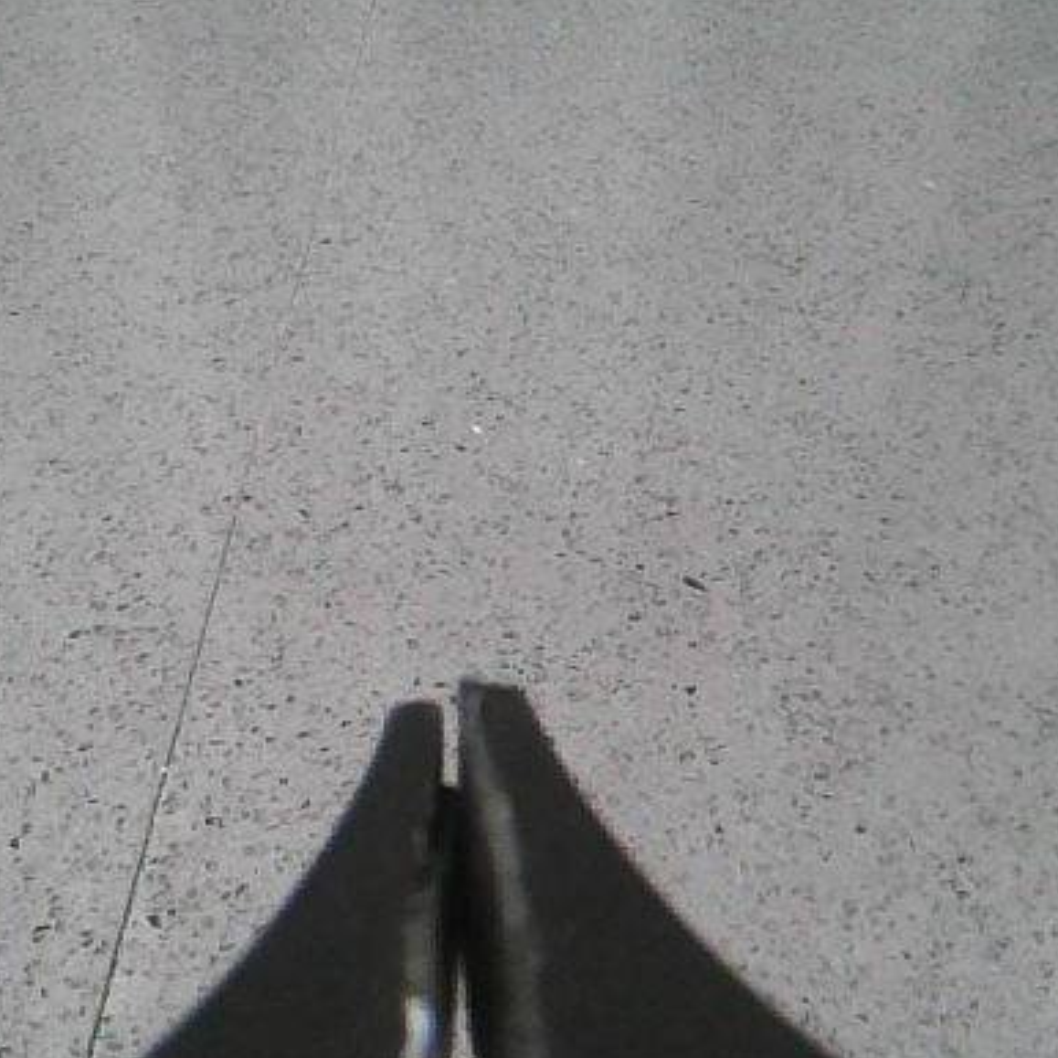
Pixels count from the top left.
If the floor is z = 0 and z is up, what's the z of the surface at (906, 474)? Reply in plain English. Its height is 0.000 m.
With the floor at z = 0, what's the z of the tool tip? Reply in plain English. The tips are 0.162 m up.
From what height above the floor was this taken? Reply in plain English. The camera is at 0.264 m.
